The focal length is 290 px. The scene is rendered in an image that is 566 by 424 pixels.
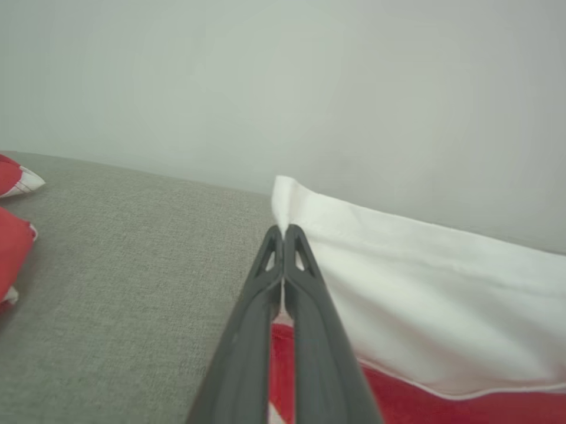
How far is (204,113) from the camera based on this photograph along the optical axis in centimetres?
44.2

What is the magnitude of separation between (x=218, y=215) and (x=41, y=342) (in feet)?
0.523

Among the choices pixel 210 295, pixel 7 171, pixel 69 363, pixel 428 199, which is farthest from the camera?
pixel 428 199

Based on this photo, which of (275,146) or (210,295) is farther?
(275,146)

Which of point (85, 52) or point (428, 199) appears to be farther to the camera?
point (428, 199)

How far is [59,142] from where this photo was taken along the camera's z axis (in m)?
0.458

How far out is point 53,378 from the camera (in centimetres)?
13.5

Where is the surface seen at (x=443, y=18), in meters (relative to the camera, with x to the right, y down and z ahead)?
(0.220, -0.266, 0.381)

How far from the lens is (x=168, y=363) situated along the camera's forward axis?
0.504ft

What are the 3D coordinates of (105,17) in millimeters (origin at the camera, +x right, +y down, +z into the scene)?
(-238, -261, 365)

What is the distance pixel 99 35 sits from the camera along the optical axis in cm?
37.7

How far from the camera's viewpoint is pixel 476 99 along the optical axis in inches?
17.51

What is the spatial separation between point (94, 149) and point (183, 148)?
14.9 centimetres

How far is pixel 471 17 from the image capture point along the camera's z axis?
0.381m

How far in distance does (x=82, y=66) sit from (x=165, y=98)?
122 millimetres

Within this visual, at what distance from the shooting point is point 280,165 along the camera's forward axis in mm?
496

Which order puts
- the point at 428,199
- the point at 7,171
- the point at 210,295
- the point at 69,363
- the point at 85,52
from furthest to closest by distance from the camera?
the point at 428,199, the point at 85,52, the point at 7,171, the point at 210,295, the point at 69,363

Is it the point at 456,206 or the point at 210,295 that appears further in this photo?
the point at 456,206

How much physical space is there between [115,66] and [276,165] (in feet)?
0.919

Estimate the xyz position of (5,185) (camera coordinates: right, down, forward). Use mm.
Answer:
(-218, -21, 216)

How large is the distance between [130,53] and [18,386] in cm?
41.3

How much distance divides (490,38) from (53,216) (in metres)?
0.569

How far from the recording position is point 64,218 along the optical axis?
0.226 m
